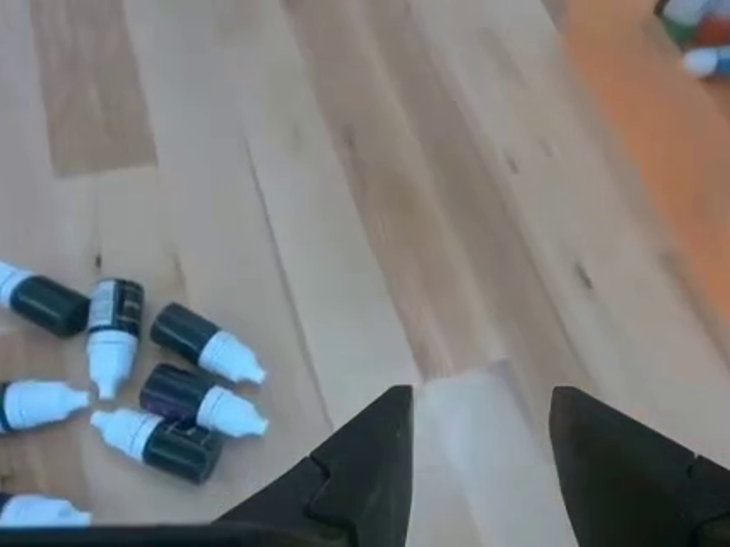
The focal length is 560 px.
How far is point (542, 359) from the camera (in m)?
0.267
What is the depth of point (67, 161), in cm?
26.4
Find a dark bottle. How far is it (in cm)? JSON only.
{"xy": [28, 293], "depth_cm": 21.7}
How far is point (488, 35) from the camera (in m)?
0.358
